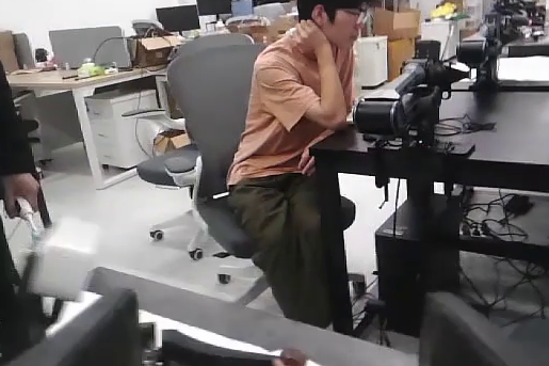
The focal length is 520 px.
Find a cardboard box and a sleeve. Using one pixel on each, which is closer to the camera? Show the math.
Cardboard box: at (401, 49), depth ≈ 516.0 cm
Sleeve: at (287, 97), depth ≈ 155.5 cm
Comparison: 155.5 < 516.0
Closer: sleeve
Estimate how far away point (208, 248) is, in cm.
249.8
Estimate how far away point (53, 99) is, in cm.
389.1
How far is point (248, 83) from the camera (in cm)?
197.1
